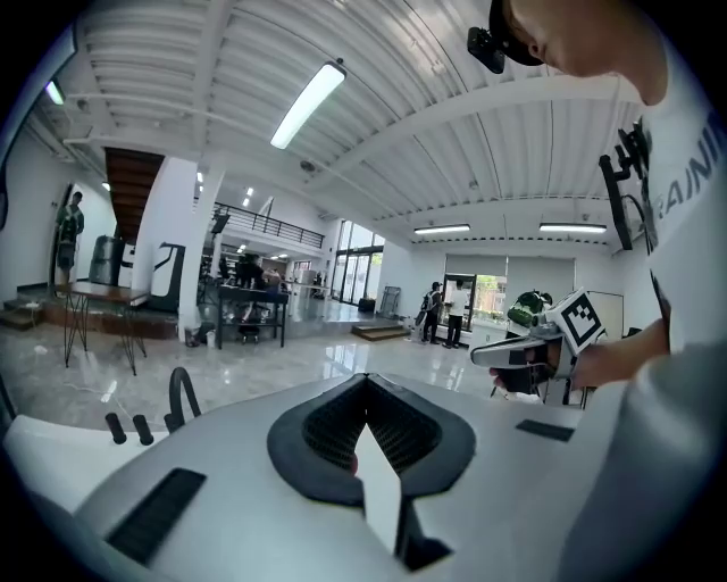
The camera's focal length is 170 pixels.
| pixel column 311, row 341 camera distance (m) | 3.17 |
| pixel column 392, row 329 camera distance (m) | 5.05 |
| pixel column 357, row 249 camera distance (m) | 5.46 |
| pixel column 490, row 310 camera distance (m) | 4.12 |
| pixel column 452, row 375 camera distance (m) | 2.45 |
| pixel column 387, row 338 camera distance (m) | 4.33 |
